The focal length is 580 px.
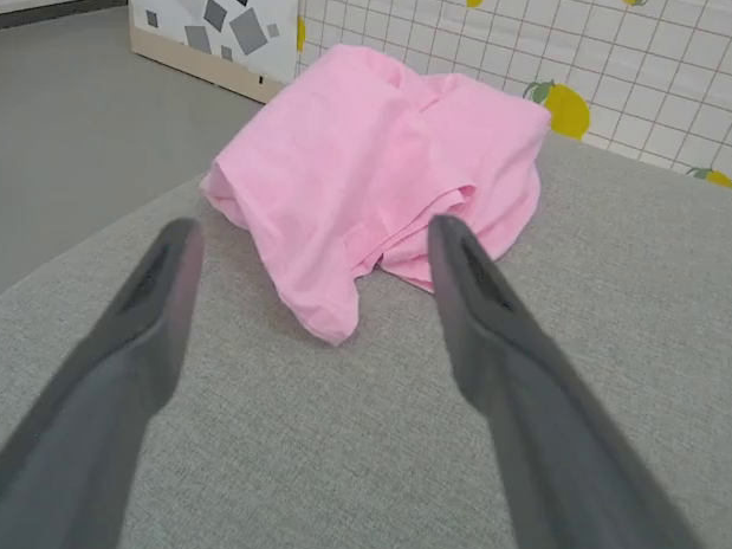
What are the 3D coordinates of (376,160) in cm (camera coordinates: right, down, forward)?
(0.6, -6.6, 32.8)

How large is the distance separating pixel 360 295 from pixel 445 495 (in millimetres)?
111

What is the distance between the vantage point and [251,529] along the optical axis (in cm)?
22.6

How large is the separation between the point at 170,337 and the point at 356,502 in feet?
0.559

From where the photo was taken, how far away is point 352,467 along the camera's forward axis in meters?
0.246

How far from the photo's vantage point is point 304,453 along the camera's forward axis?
248 mm

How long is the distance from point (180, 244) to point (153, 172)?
1.042 metres

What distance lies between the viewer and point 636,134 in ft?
3.168

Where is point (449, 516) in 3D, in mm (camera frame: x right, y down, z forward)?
(31, 91, 239)

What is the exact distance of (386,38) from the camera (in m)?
1.072

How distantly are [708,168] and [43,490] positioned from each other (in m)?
1.053

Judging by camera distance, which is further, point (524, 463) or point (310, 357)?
point (310, 357)

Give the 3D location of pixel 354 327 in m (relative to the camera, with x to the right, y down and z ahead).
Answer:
(-0.007, 0.024, 0.286)

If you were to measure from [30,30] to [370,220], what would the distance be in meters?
1.750

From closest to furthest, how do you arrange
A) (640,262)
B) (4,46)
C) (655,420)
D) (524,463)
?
1. (524,463)
2. (655,420)
3. (640,262)
4. (4,46)

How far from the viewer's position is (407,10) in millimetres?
1028

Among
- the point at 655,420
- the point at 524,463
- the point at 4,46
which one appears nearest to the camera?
the point at 524,463

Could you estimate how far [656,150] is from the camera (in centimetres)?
95.7

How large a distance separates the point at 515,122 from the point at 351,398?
0.213m

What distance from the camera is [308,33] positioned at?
1155 millimetres

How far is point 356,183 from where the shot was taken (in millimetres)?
312

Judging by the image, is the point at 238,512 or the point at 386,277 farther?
the point at 386,277

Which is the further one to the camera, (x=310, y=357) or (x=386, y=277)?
(x=386, y=277)
